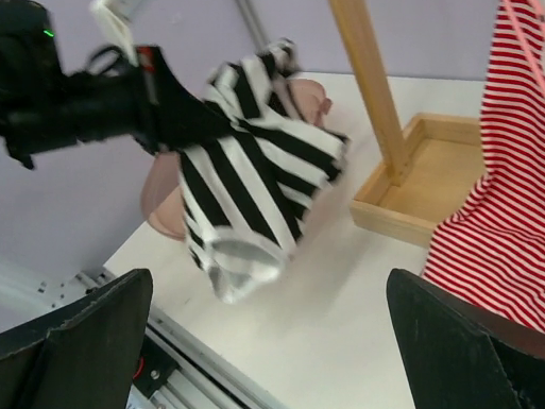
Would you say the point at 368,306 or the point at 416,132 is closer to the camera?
the point at 368,306

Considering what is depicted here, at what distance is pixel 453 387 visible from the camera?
0.310 feet

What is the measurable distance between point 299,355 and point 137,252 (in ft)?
1.538

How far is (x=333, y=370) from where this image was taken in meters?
0.550

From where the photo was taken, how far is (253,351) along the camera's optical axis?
619 mm

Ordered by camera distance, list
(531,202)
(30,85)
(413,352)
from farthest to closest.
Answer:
(531,202)
(30,85)
(413,352)

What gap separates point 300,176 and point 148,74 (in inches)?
7.26

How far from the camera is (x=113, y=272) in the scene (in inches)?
34.91

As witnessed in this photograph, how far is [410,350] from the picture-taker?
0.124 metres

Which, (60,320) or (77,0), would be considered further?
(77,0)

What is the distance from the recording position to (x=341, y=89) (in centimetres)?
100.0

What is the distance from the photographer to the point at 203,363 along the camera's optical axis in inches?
25.25

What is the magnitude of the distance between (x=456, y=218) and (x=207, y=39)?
2.421 ft

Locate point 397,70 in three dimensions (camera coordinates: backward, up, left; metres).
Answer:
(-0.936, 0.297, -0.279)

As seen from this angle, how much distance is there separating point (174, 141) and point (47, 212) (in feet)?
1.887

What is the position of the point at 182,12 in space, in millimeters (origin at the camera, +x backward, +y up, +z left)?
(-949, 430, 203)

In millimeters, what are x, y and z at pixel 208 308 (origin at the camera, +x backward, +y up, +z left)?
(-710, -180, 110)

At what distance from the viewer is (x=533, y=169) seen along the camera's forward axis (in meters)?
0.490

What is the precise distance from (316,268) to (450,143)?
327 millimetres

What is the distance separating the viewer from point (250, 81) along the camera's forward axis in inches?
17.10

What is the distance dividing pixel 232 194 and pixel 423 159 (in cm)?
42.9

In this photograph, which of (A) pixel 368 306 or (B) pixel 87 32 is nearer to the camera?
(A) pixel 368 306

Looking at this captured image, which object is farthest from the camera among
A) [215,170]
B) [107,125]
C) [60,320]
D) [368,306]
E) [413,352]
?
[368,306]
